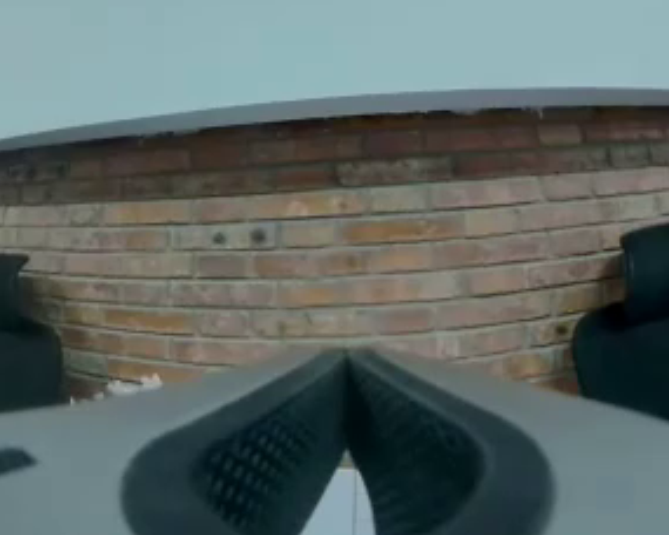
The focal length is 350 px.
range to the spot at (545, 41) - 50.1 cm
the spot at (57, 17) depth from viewpoint - 58.2 cm
the spot at (188, 95) depth from viewpoint - 56.5 cm
distance from camera to the spot at (376, 24) - 52.6 cm
